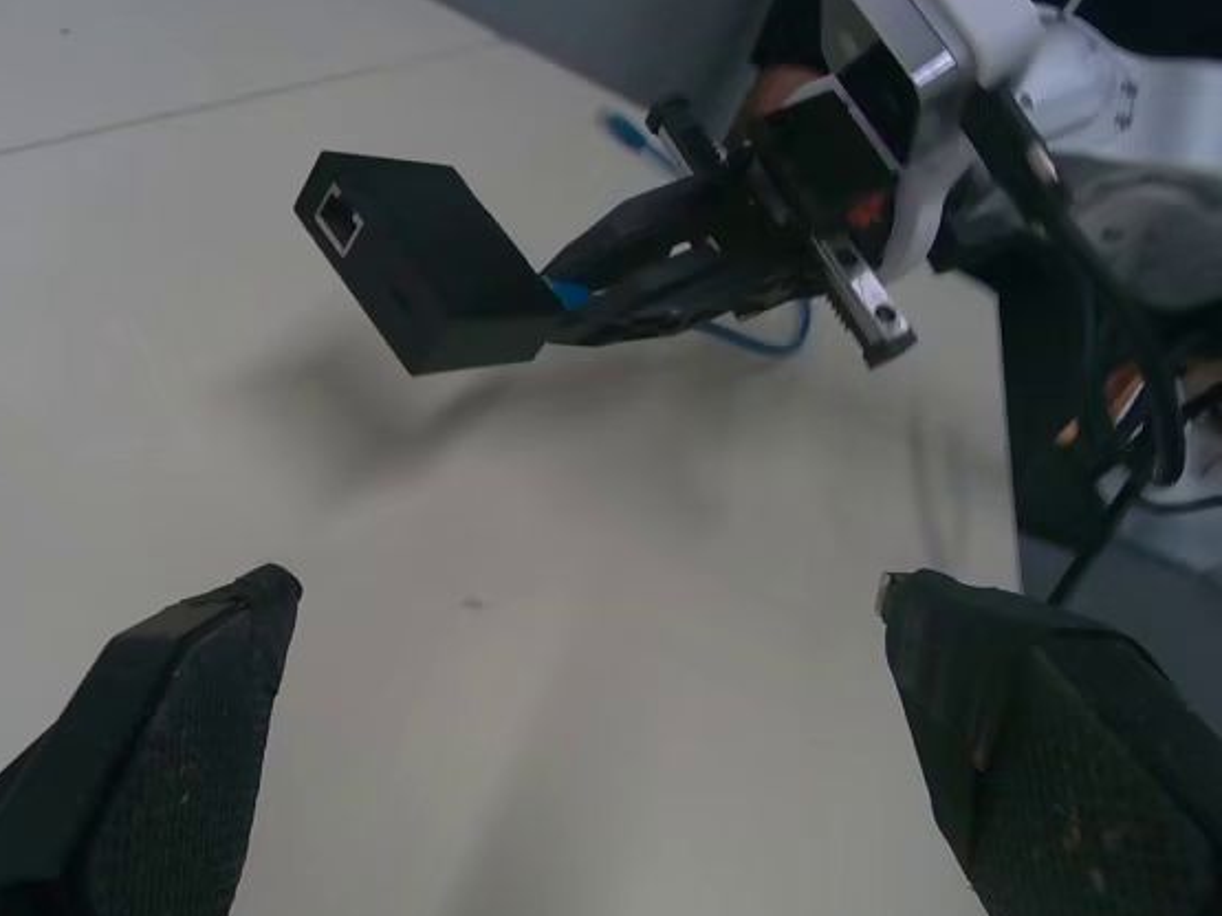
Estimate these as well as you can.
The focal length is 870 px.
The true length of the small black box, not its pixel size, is 6.3 cm.
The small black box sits 20.2 cm from the camera.
